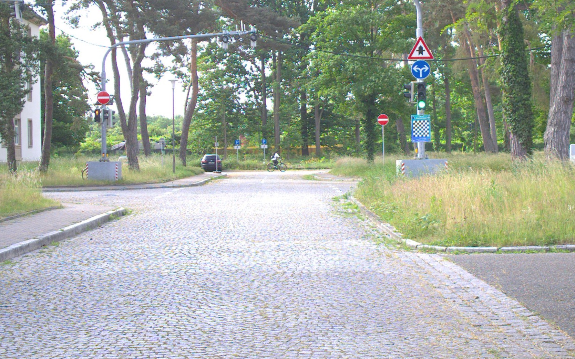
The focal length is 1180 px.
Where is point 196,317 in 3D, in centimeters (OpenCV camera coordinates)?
(-80, 121, 1044)

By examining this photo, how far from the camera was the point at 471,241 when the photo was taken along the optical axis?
18115mm

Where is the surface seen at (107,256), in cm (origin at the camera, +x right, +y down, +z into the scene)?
(-260, 111, 1702)

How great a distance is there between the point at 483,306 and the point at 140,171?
4893 cm

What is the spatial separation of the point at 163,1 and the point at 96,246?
39.2m

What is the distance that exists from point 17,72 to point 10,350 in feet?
141

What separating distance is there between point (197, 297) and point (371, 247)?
6797 mm

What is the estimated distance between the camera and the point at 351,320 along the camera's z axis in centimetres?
1043

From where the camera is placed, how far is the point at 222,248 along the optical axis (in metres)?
17.7

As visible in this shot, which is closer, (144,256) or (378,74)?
(144,256)

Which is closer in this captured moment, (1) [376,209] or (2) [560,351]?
(2) [560,351]

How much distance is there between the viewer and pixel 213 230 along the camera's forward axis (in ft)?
71.8

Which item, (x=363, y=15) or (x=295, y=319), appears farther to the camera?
(x=363, y=15)

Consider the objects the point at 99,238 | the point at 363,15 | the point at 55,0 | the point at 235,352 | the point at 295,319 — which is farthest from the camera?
the point at 363,15

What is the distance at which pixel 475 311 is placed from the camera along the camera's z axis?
37.9ft

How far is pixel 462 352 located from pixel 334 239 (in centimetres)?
1082

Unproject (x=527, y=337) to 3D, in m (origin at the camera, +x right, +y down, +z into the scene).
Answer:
(2.00, 1.31, 9.88)

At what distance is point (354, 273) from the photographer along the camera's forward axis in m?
14.2

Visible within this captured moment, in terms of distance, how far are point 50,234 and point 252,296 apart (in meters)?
9.40

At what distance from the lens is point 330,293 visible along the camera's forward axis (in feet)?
40.6

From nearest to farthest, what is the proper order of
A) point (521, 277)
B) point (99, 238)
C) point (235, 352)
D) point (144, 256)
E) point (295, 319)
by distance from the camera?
point (235, 352), point (295, 319), point (521, 277), point (144, 256), point (99, 238)

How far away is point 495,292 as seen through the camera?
509 inches

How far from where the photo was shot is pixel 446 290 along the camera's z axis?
42.6 ft
